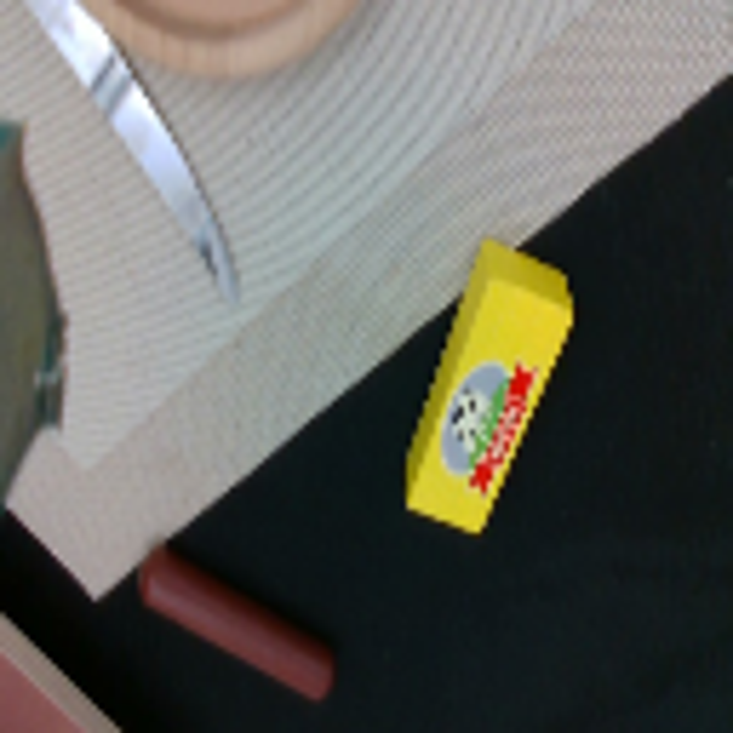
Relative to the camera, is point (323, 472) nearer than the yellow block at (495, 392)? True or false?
false
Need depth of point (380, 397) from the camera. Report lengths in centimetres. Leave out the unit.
29.5
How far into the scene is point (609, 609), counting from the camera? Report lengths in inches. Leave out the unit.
13.5
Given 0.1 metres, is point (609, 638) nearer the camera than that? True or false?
false
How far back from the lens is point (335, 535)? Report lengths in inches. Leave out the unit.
12.9
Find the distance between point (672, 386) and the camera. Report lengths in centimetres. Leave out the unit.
29.0
